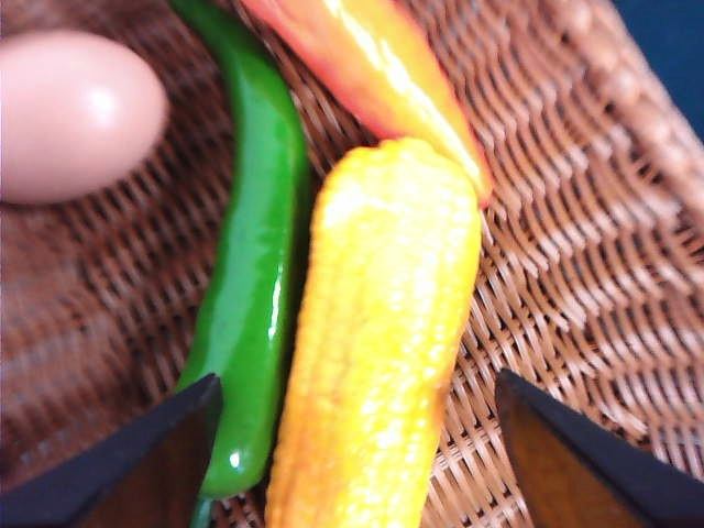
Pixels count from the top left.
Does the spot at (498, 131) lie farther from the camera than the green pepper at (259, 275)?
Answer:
yes
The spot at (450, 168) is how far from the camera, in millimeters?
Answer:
137 millimeters
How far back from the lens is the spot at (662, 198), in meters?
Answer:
0.136 meters
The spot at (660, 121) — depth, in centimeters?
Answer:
13.3 centimeters
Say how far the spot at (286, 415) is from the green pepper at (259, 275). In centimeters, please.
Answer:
3.8 centimeters
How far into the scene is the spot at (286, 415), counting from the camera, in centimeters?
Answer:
13.2 centimeters
